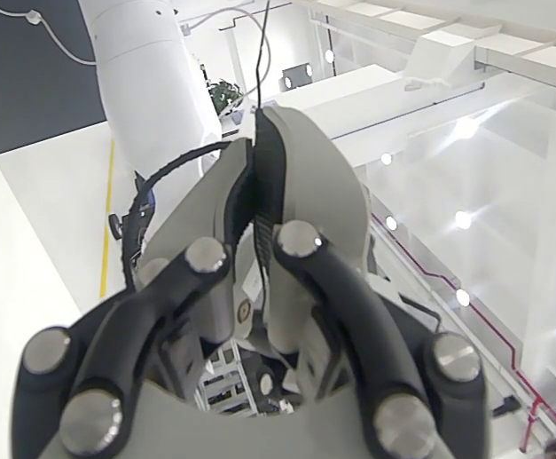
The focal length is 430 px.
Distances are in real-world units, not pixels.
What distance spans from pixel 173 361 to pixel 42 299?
0.73 m

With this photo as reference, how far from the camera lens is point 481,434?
71 mm

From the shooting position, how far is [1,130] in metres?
1.59

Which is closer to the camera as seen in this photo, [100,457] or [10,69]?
[100,457]

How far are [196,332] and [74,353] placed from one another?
0.080 feet

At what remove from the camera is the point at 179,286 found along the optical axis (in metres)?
0.09

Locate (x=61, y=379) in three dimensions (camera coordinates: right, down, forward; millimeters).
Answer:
(-35, 25, 72)

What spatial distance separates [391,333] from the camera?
0.258 feet

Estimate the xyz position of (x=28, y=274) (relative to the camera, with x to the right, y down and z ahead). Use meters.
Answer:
(-0.394, 0.077, 0.674)

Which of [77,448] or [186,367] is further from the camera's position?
[186,367]

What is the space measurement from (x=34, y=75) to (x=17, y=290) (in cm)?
121.6

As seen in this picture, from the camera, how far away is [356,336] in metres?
0.08

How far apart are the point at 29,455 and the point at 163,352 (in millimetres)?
26

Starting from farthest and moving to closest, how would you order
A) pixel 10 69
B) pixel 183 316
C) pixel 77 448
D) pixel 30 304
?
pixel 10 69
pixel 30 304
pixel 183 316
pixel 77 448

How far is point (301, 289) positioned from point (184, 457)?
0.04 metres

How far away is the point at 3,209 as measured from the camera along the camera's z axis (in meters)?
0.64

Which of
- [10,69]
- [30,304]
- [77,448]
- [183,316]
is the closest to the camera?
[77,448]

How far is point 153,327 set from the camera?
0.259ft

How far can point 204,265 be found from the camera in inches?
3.49

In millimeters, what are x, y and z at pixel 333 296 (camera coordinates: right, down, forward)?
(11, 12, 84)

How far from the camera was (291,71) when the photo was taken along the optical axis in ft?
18.98

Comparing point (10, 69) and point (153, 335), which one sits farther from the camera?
point (10, 69)

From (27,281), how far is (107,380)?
27.81 inches
